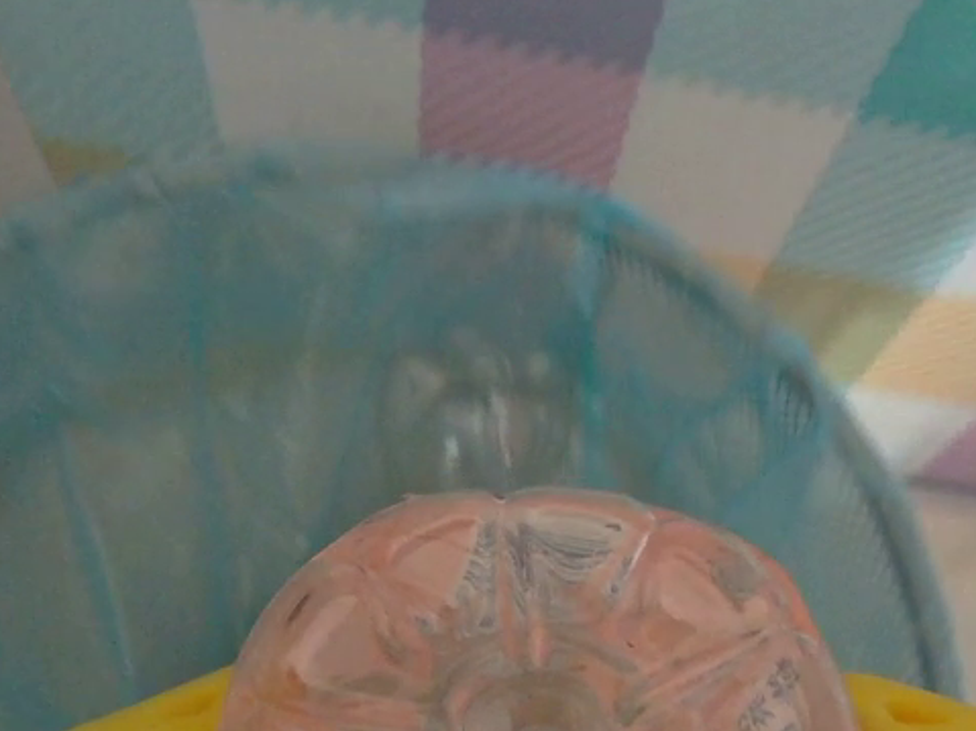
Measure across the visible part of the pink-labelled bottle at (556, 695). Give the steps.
Real size: about 5.4 cm
Endpoints: (229, 695), (844, 695)
Size in pixels = 844 - 229 = 615 px
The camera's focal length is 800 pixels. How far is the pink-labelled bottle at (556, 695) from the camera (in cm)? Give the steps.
Distance from the camera = focal length * real size / size in pixels = 800 * 5.4 / 615 = 7.0 cm
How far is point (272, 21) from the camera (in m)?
0.306
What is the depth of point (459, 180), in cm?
22.6
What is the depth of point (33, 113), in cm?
34.9
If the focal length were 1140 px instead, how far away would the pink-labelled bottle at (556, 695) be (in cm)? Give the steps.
Distance from the camera = focal length * real size / size in pixels = 1140 * 5.4 / 615 = 10.0 cm
